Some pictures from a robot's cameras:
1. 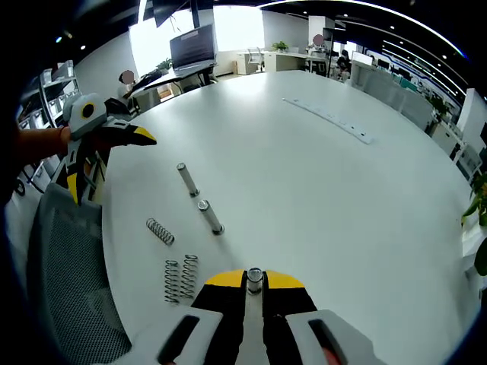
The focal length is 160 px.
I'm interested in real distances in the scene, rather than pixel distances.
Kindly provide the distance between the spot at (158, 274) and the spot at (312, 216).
roughly 21.8 cm
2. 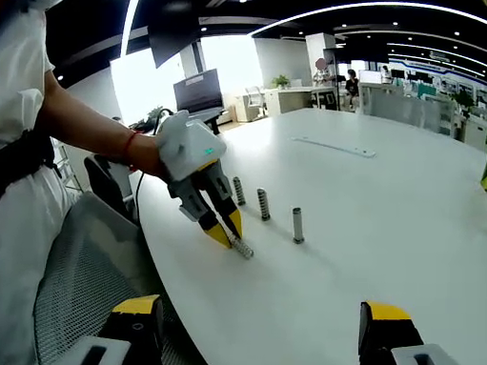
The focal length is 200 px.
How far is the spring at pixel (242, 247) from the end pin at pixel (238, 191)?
roughly 12.8 cm
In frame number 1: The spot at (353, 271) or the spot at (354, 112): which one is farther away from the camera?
the spot at (354, 112)
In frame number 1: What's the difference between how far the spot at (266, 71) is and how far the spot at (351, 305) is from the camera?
roughly 287.0 cm
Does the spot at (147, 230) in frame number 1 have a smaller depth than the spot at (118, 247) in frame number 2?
yes
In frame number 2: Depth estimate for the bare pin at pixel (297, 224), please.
roughly 27.2 cm
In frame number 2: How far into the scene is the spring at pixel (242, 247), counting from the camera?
roughly 29.0 cm
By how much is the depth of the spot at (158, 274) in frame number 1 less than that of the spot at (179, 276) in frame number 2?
10.6 cm
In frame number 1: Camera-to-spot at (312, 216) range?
roughly 20.3 cm
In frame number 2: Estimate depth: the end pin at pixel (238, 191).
roughly 39.0 cm
